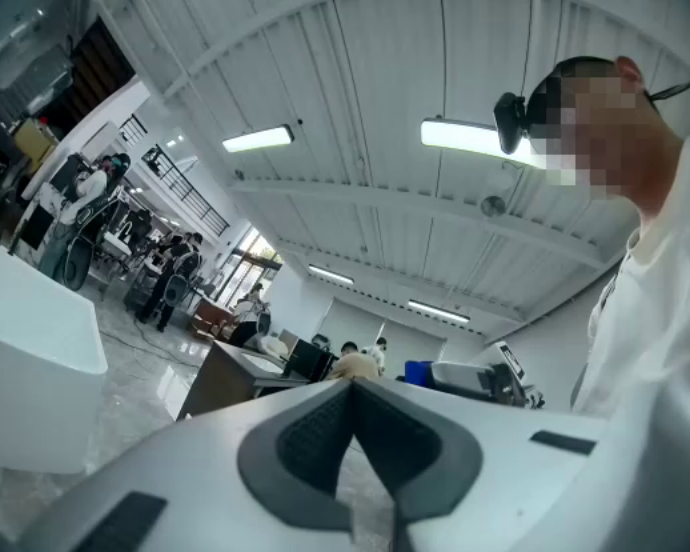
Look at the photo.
Of pixel (288, 104) and pixel (253, 168), is the latter farther from the camera? Return a boolean.
=> true
What distance separates pixel (349, 175) from the camera, in feet? Number only.
=> 7.3
If you measured from the camera, how much farther would pixel (445, 334) be than pixel (344, 159), in feet? Number only.
=> 7.8
How far do you reckon pixel (253, 168) is from pixel (445, 334), in feet? Number only.
=> 17.1
How far apart, point to point, are pixel (288, 104) and pixel (410, 318), in feet? Number only.
=> 15.6
Check whether the distance from the camera to pixel (410, 318) is below 10 feet. Return a boolean.
=> false
How far away does pixel (402, 339) sit from the point where this was shot, in feet? Number only.
=> 15.4
